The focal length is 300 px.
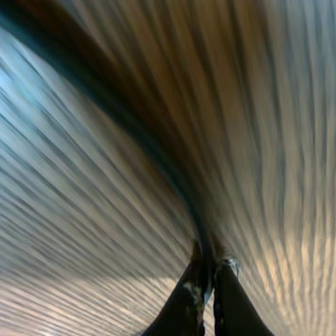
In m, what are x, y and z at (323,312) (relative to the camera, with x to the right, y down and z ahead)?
(0.076, 0.071, 0.139)

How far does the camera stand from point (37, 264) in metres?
0.090

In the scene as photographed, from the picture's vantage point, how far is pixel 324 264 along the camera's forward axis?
0.103 m

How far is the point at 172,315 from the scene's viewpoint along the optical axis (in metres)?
0.061

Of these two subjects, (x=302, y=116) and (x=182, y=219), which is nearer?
(x=302, y=116)

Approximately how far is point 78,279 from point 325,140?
0.081 m

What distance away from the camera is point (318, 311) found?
13.7cm

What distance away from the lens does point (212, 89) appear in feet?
0.170

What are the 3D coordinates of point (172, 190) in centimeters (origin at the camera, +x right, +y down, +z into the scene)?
(0.1, 0.5, 6.9)

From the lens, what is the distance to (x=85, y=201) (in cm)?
7.1

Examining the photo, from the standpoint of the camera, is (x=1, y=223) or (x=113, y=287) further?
(x=113, y=287)

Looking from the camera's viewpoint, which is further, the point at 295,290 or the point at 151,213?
the point at 295,290

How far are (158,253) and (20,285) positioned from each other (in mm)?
43

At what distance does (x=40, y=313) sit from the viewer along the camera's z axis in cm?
11.3

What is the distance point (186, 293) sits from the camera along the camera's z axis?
0.230 feet

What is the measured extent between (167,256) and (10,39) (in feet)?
0.220

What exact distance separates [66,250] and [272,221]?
5.6 cm
